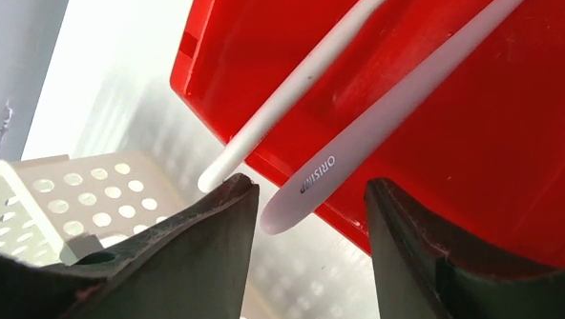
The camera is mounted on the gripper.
[request] For the log: distance between pixel (198, 42) and pixel (394, 0)? Give it in millimeters. Digits only.
[reply] 84
[request] Say the depth of pixel (198, 42). Give it in millimeters. Digits only.
[reply] 143
[request] 120 mm — is pixel (177, 39) closer than that to the camera? (yes/no)
[reply] No
[request] Say the depth of pixel (407, 291). Give it in millimeters. Digits only.
[reply] 91
[request] depth of pixel (528, 132)
Give it in millimeters. Digits only.
[reply] 149
